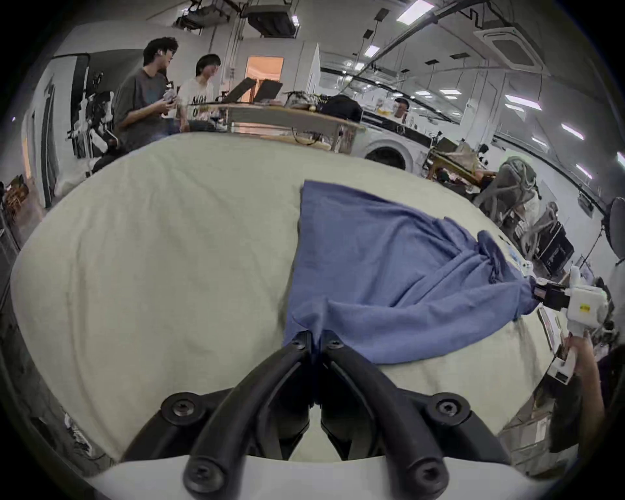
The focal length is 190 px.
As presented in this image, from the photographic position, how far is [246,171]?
411mm

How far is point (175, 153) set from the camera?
0.457m

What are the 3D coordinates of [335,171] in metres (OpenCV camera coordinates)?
(0.073, -0.254, 0.554)

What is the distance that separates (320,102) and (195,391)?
1.562 meters

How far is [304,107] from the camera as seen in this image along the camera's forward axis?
102.2cm

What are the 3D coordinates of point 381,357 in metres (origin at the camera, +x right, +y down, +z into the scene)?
(0.064, 0.099, 0.146)

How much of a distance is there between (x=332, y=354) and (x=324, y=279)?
137 mm

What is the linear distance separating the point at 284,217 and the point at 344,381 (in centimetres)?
26.3

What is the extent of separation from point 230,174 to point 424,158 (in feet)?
4.563

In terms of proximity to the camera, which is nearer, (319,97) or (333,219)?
(333,219)

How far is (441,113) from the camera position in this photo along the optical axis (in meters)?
4.743

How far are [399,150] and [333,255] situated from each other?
1295mm

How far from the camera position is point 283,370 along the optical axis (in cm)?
7.0

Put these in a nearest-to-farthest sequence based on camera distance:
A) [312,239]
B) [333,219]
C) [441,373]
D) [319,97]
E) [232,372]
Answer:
1. [232,372]
2. [441,373]
3. [312,239]
4. [333,219]
5. [319,97]

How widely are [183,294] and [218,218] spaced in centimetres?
13.5

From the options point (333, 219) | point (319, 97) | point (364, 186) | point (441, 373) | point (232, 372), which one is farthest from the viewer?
point (319, 97)

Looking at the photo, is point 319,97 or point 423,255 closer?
point 423,255

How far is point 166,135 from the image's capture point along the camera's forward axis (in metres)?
0.836

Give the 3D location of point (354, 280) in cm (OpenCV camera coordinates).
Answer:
(5.1, 3.7, 22.4)

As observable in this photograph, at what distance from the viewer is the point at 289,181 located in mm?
410

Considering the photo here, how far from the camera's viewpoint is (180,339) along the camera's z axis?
0.128 metres

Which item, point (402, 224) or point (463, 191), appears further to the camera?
point (463, 191)

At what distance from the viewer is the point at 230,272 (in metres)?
0.195
